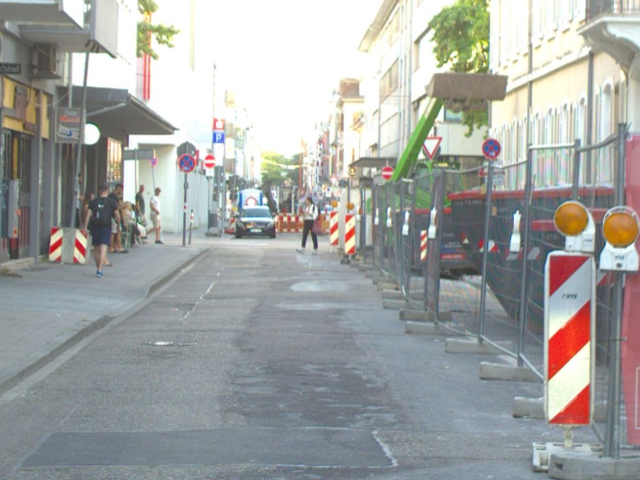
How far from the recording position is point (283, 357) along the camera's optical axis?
22.2 m

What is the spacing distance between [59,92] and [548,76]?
719 inches

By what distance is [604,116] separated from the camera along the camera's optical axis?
164 feet

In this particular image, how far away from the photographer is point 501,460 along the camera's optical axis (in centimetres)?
1393

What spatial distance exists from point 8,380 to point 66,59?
25.4 meters

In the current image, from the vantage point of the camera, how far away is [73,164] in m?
48.4

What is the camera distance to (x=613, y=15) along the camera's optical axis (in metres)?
42.5

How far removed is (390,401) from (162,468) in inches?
185

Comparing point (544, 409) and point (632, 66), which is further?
point (632, 66)

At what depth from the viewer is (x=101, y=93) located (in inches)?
1937

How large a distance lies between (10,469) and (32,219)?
26.1 m

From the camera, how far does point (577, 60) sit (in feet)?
179

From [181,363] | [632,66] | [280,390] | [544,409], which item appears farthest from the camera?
[632,66]

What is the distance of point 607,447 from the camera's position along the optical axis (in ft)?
49.4

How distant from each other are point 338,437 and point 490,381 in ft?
17.1

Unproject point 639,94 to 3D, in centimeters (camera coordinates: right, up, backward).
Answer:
(631, 286, -4390)

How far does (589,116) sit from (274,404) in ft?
114

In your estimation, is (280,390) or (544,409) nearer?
(544,409)

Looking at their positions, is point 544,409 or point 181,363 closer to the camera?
point 544,409

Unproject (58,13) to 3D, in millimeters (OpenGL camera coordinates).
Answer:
(-4321, 3712, -36638)

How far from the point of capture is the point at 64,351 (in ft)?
74.0

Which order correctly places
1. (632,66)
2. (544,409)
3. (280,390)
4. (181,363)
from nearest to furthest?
(544,409) < (280,390) < (181,363) < (632,66)

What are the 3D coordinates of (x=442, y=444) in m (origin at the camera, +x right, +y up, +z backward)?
(0.82, -1.35, -14.82)
